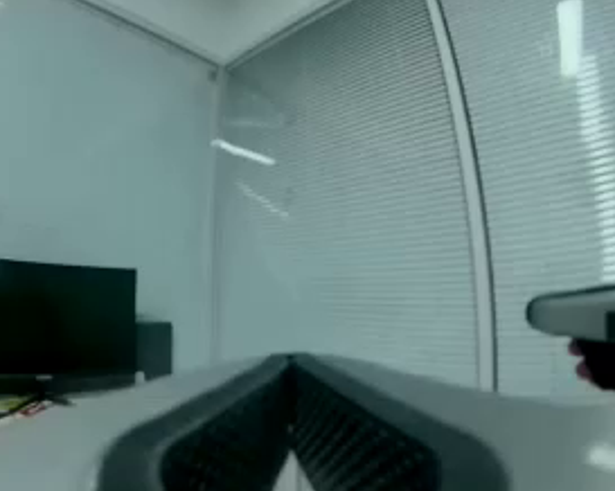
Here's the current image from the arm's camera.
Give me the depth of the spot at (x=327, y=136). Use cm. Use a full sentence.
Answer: In this image, the depth of the spot at (x=327, y=136) is roughly 120.7 cm.
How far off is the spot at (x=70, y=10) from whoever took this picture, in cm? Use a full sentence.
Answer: The depth at the spot at (x=70, y=10) is 106.1 cm.
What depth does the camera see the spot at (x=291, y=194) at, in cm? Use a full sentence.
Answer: Seen from the camera, the spot at (x=291, y=194) lies at a depth of 128.4 cm.
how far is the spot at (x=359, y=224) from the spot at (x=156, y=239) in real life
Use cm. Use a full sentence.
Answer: In the real scene, the spot at (x=156, y=239) and the spot at (x=359, y=224) are separated by 91.3 cm, point to point.
